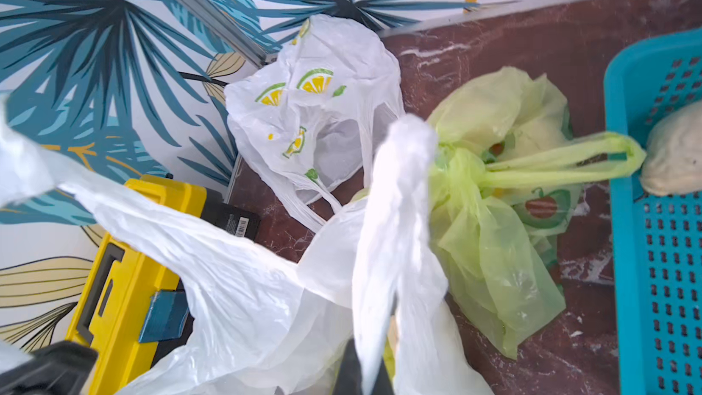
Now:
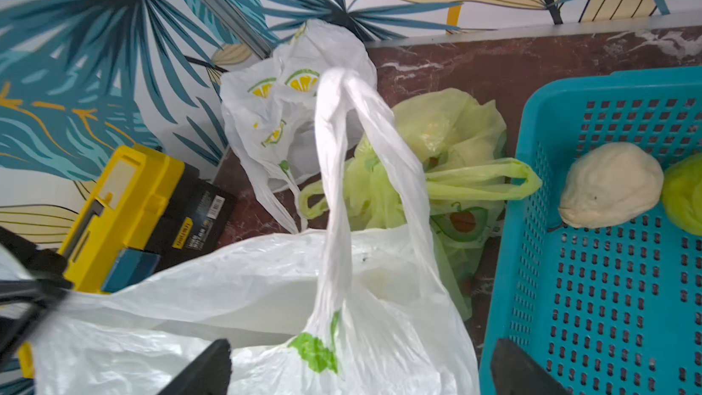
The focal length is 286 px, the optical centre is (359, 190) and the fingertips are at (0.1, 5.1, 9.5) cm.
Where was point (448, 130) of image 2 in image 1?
[518, 111]
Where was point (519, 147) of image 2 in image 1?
[607, 118]
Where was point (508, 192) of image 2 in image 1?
[613, 170]
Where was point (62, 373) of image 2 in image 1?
out of view
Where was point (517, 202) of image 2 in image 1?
[623, 179]
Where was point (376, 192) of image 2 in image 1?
[460, 190]
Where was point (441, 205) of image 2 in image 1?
[519, 193]
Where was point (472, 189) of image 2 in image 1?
[565, 172]
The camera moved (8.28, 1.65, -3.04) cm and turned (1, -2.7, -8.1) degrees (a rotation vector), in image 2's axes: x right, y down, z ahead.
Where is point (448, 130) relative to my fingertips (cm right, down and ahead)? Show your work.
Same point in image 1: (518, 111)
Lens distortion: small
Corrected for the turn = (518, 111) rotated by (-1, 2.7, 8.1) degrees = (545, 139)
Parallax in x = 545 - 448 = 97 px
Pixels from centre = 545 - 359 = 186 px
Depth = (focal length × move right - pixels from centre × move ahead) / parallax = (286 × 8.28 - 186 × (-3.04)) / 97 = (2368.08 - (-565.44)) / 97 = 2933.52 / 97 = 30.2 cm
Right of the camera ≈ 9.4 cm
Down from the camera ≈ -6.0 cm
Offset = (right, down, depth) - fingertips = (9.4, -6.0, 30.2) - (0.1, 5.1, 9.5) = (9.3, -11.1, 20.7) cm
Would closing now pinch that exact spot? no
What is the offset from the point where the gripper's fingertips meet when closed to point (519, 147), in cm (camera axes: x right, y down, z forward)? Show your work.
Same point in image 1: (607, 118)
Lens distortion: small
Corrected for the turn = (607, 118) rotated by (-1, 2.7, 8.1) degrees = (639, 158)
Parallax in x = 639 - 519 = 120 px
Pixels from centre = 639 - 359 = 280 px
Depth = (focal length × move right - pixels from centre × move ahead) / parallax = (286 × 8.28 - 280 × (-3.04)) / 120 = (2368.08 - (-851.2)) / 120 = 3219.28 / 120 = 26.8 cm
Right of the camera ≈ 14.9 cm
Down from the camera ≈ -3.8 cm
Offset = (right, down, depth) - fingertips = (14.9, -3.8, 26.8) - (0.1, 5.1, 9.5) = (14.8, -8.9, 17.3) cm
Would closing now pinch that exact spot? no
